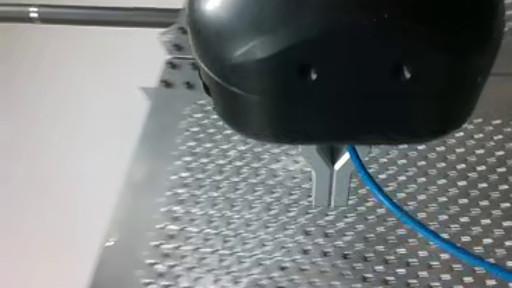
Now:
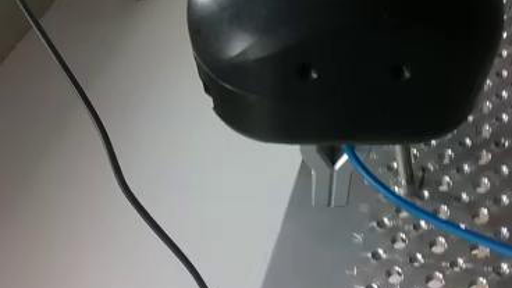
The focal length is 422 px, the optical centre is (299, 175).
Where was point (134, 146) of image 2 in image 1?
out of view
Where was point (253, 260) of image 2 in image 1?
out of view
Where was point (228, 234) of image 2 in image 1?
out of view
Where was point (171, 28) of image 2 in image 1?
out of view
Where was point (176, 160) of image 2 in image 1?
out of view
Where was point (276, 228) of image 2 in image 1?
out of view
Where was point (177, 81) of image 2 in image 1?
out of view
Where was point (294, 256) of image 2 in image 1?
out of view
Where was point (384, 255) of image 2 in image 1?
out of view
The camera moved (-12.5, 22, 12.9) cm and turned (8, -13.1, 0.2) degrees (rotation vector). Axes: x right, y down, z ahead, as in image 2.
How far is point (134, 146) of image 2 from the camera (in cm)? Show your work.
Same point in image 1: out of view, so can't triangulate
Depth by eye ≈ 35.4 cm
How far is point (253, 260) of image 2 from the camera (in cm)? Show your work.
Same point in image 1: out of view, so can't triangulate
Depth by eye ≈ 25.5 cm
